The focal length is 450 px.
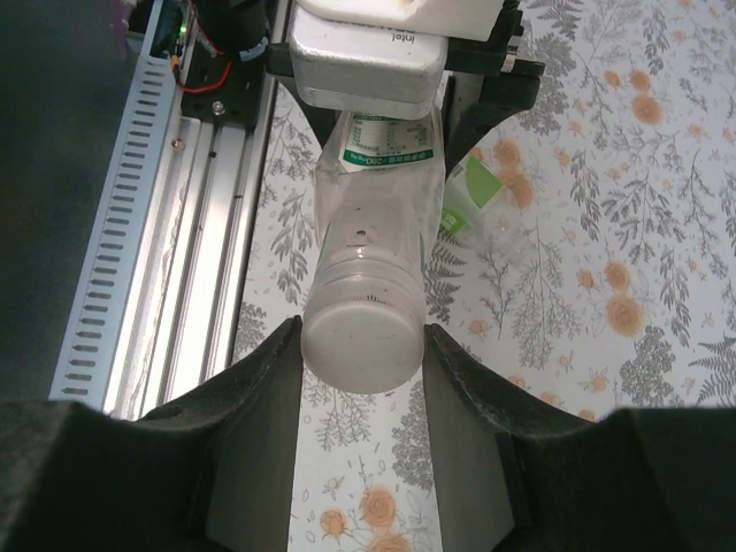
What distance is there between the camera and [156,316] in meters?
0.379

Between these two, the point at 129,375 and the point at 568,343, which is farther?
the point at 568,343

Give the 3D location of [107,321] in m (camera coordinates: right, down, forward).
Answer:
(-0.218, 0.039, 0.372)

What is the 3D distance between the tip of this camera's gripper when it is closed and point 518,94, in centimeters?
10.9

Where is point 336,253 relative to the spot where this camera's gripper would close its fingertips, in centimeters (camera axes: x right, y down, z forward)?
(-1.0, -2.6, 0.9)

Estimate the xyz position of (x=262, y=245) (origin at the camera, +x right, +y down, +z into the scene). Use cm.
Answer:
(-9.8, -2.6, 41.2)

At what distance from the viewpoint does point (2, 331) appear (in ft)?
1.168

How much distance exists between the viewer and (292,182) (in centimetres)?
43.2

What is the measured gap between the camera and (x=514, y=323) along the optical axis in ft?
1.435

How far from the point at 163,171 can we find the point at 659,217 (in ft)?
1.711

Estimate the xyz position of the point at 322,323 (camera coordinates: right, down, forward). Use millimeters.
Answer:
(-14, 15, 136)

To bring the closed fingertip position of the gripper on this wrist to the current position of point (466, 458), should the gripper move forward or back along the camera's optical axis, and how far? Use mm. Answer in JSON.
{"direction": "back", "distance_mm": 63}

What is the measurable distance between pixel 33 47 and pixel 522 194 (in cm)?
49.6

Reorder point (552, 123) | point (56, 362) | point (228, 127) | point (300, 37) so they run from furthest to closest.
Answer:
point (552, 123), point (228, 127), point (56, 362), point (300, 37)

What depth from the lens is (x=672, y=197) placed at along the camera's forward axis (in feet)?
1.682

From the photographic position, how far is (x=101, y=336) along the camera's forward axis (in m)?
0.368

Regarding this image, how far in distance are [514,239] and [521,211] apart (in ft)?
0.112

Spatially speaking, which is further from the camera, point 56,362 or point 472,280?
point 472,280

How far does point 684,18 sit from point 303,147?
1.793ft

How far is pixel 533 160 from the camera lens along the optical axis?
490 mm

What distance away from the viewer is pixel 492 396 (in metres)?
0.086

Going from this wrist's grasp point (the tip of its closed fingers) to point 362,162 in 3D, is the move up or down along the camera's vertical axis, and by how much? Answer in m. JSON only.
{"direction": "up", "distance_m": 0.068}

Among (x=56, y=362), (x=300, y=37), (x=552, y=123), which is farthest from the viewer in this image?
(x=552, y=123)

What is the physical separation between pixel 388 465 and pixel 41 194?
0.378m

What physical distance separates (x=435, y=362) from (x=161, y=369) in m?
0.315

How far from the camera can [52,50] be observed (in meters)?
0.422
